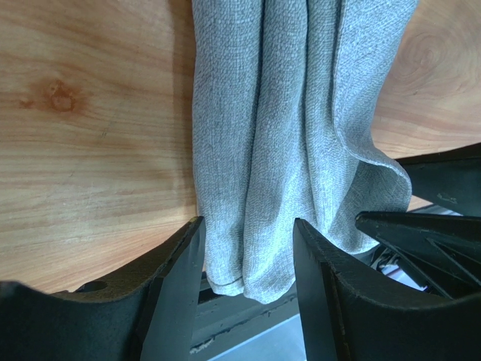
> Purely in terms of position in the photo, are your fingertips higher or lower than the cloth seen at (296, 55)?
lower
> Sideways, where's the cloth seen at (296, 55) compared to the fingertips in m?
0.016 meters to the right
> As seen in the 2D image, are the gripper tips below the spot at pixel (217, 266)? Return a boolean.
false
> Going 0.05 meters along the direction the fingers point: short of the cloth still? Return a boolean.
false
